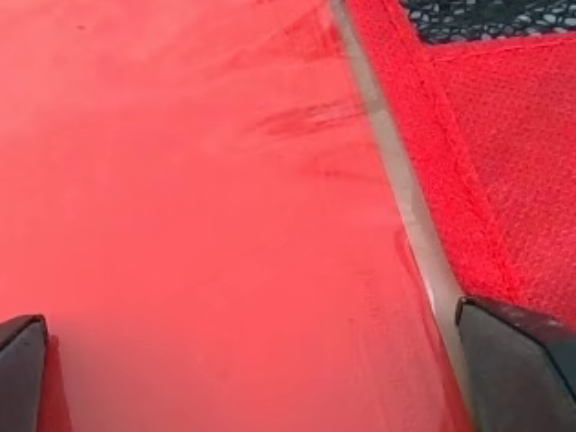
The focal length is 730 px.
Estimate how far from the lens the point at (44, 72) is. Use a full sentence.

Looking through the camera, the point at (44, 72) is about 15.4 cm away.

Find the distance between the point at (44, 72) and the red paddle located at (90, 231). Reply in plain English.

Straight-line distance, the point at (44, 72) to the red paddle located at (90, 231): 4.2 cm.

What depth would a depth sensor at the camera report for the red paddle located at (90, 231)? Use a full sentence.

The z-distance from the camera to the red paddle located at (90, 231) is 13.3 cm.

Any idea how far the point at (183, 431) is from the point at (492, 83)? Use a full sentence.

distance from the point at (183, 431) to the point at (492, 83) is roughly 8.5 cm

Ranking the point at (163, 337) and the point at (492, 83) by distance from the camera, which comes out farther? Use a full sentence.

Comparing the point at (492, 83) and the point at (163, 337), the more distant object is the point at (492, 83).

